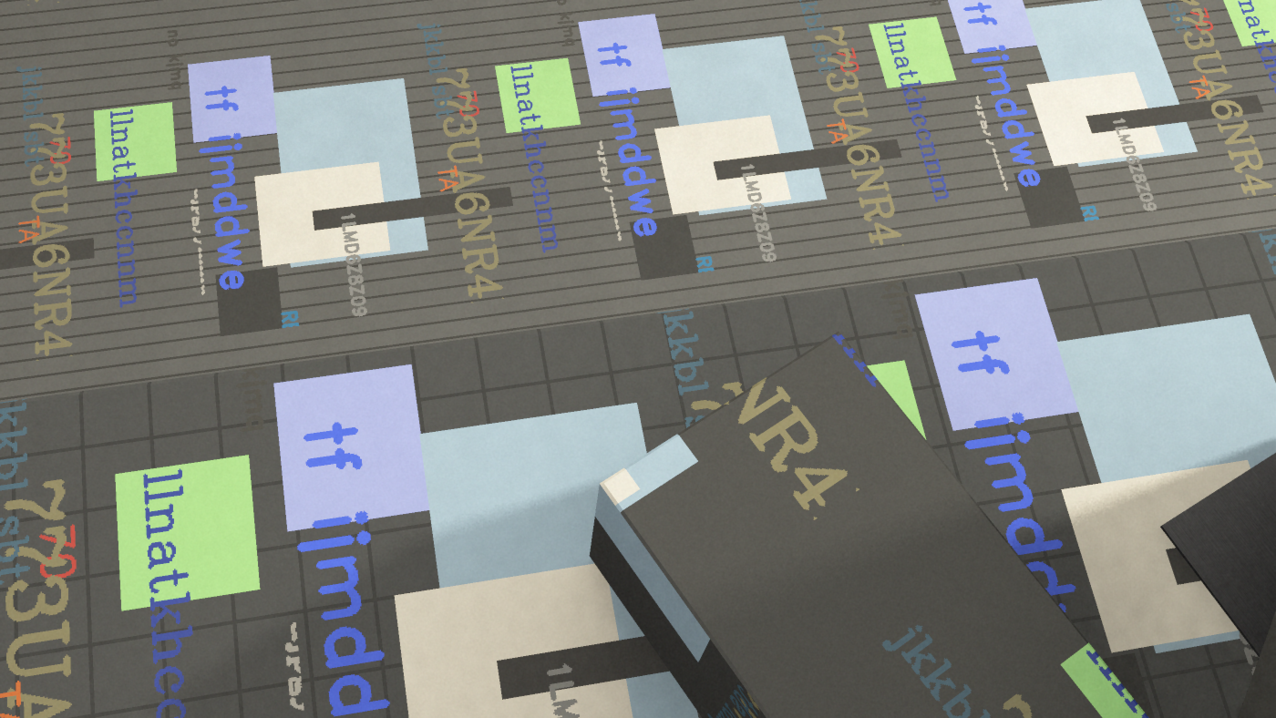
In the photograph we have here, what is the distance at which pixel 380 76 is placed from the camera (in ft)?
4.192

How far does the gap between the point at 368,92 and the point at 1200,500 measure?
3.133 feet

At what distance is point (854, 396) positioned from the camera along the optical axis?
383 millimetres

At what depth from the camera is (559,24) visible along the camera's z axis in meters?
1.312

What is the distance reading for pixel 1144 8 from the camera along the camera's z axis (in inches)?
53.73

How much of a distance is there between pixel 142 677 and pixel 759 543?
0.179m

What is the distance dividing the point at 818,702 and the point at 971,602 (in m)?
0.047

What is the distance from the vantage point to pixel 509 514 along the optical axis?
43.5 centimetres

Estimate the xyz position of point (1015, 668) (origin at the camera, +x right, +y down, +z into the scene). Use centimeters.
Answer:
(9.2, 7.5, 35.7)

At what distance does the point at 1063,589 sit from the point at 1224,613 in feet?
0.160

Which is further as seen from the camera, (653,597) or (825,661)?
(653,597)

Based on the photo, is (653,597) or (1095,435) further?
(1095,435)

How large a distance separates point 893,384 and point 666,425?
0.073 metres

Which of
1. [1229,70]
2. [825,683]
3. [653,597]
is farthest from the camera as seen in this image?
[1229,70]

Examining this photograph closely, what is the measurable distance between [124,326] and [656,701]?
2.844 ft

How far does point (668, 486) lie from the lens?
0.370 metres

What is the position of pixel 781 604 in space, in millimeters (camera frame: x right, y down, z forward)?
(35, 60, 360)

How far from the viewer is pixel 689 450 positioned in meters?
0.374

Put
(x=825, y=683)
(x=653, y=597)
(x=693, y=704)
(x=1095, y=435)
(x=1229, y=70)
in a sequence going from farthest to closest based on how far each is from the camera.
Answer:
(x=1229, y=70) → (x=1095, y=435) → (x=693, y=704) → (x=653, y=597) → (x=825, y=683)

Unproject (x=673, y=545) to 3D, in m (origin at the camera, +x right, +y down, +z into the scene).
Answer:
(0.009, 0.046, 0.364)

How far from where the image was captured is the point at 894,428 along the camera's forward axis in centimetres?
38.1

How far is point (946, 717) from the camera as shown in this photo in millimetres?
352

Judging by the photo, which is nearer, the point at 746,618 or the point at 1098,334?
the point at 746,618
